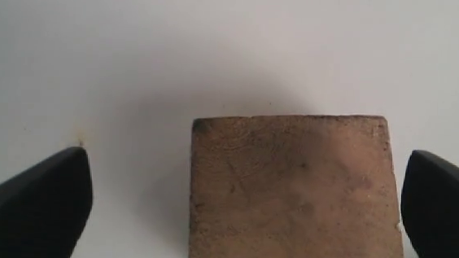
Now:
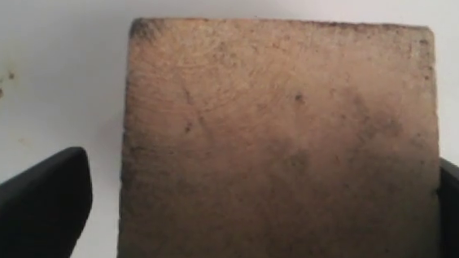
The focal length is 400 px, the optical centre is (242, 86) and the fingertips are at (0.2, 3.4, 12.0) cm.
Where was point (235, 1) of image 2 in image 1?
[253, 86]
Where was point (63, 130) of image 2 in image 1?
[123, 185]
